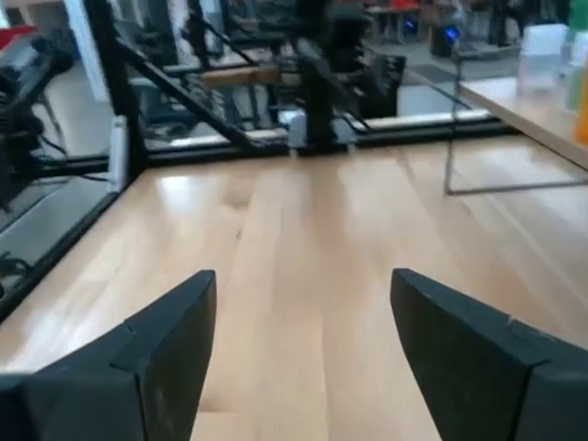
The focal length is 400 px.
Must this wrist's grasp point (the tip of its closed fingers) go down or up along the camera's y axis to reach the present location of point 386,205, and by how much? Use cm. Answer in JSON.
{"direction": "up", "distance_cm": 3.9}

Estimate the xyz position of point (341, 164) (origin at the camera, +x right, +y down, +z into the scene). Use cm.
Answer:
(8.1, -9.7, 69.4)

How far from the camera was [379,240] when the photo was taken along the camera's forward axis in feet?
1.528

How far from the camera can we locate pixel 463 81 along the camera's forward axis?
0.488 metres

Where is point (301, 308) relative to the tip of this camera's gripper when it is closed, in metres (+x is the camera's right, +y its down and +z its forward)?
(0.002, 0.064, 0.264)

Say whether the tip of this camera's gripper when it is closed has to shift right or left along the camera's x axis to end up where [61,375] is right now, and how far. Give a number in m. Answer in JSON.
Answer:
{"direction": "left", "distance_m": 0.028}

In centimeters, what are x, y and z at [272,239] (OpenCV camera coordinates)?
(-2.7, 2.3, 49.1)

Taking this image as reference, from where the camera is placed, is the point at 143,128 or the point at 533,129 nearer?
the point at 533,129

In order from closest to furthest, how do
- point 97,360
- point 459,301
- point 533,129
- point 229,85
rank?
point 97,360 < point 459,301 < point 533,129 < point 229,85

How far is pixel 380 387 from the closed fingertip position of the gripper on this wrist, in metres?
0.216

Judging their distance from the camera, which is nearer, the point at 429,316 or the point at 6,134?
the point at 429,316

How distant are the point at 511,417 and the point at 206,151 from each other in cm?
75.7

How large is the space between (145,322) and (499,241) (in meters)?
0.448

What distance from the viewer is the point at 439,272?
15.86 inches

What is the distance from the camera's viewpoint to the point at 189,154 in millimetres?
768

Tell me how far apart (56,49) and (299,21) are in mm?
531

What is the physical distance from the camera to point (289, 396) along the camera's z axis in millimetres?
289

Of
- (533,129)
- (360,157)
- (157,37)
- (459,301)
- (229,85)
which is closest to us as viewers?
(459,301)

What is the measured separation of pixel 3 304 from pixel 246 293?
0.262m

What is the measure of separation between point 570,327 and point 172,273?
0.380m

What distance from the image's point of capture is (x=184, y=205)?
1.991 ft

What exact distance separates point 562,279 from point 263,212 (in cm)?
35.0

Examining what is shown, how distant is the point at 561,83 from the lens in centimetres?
41.7

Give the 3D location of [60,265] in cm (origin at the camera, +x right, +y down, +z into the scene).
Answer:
(-29.6, 5.7, 48.4)

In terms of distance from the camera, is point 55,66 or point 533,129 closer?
point 533,129

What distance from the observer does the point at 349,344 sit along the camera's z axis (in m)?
0.329

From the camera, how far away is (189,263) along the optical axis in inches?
18.12
